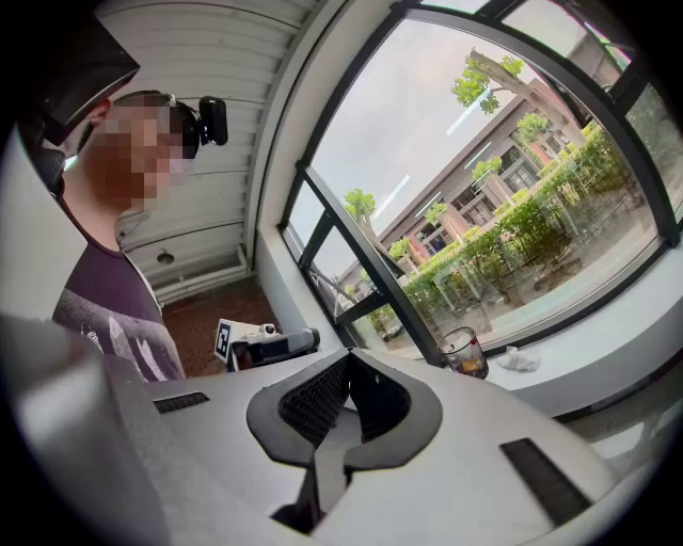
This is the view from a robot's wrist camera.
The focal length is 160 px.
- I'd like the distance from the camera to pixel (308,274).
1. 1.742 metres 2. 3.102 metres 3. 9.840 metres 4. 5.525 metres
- 1
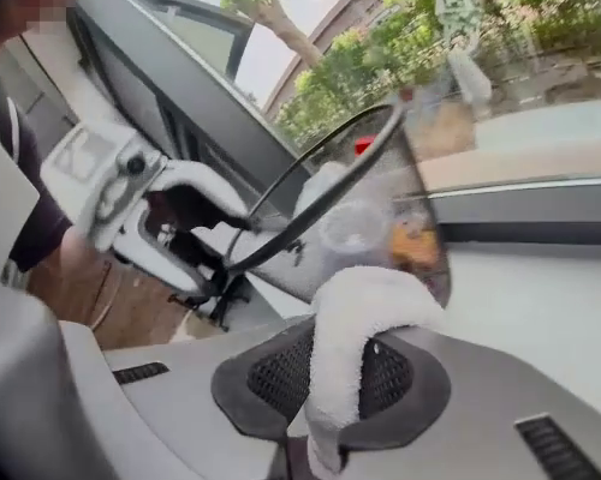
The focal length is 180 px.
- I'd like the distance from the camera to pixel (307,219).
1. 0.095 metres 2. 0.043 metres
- 1
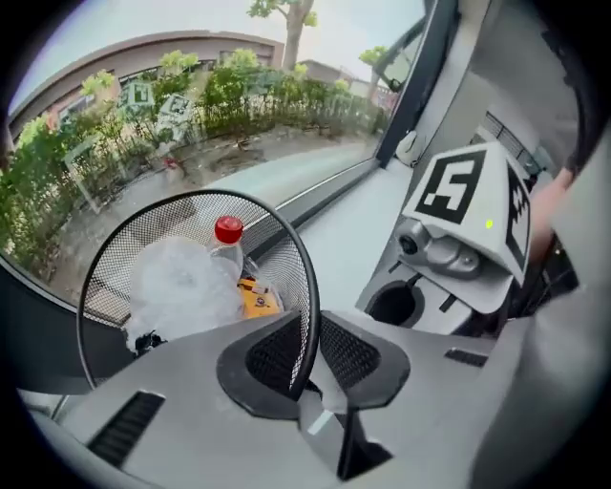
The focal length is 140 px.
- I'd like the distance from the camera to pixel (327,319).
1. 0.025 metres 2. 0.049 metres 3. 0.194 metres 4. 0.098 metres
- 4
